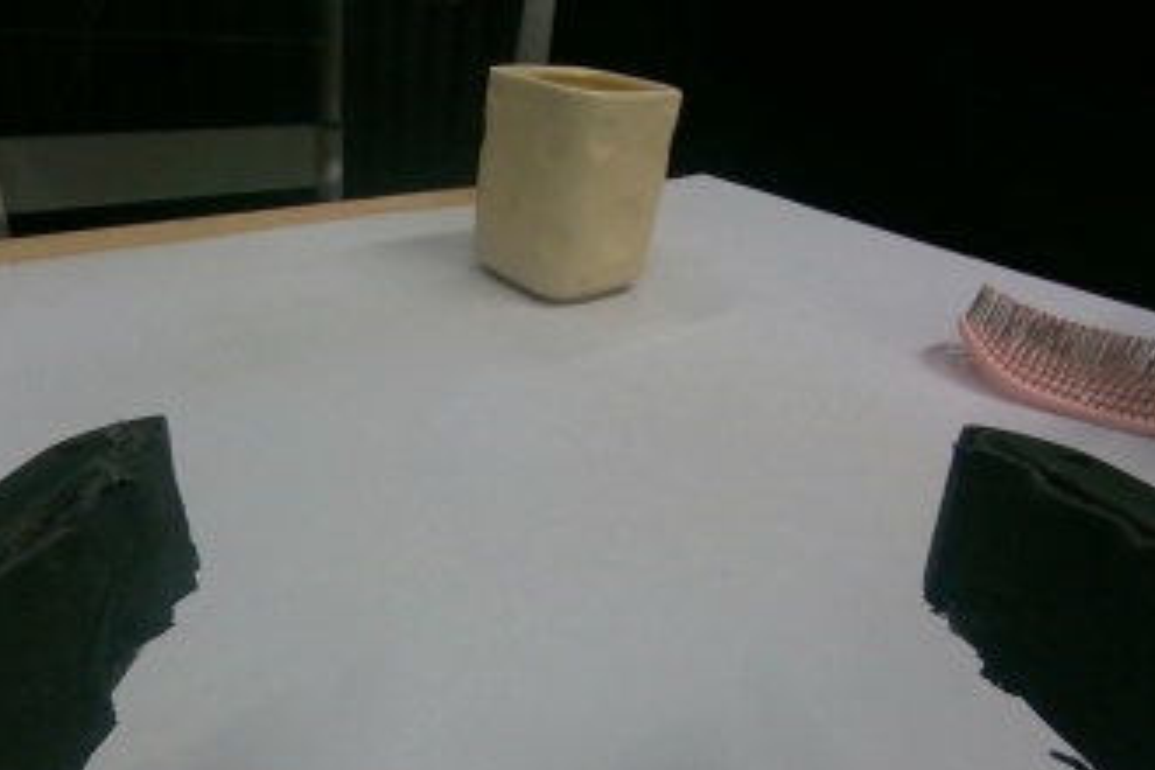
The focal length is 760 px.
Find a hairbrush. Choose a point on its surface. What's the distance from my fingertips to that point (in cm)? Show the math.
Where the fingertips would meet: at (552, 464), depth ≈ 11.2 cm
Hairbrush: at (1086, 365), depth ≈ 36.1 cm
Ahead = object depth − fingertip depth = 36.1 − 11.2 = 24.9 cm
Right of the fingertips ≈ 28.1 cm
Down from the fingertips ≈ -3.2 cm
Straight-line distance = √(ahead² + right² + down²) = √(24.9² + 28.1² + (-3.2)²) = 37.7 cm
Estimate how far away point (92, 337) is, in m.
0.322
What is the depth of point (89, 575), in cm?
7.1
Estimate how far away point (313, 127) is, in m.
1.836
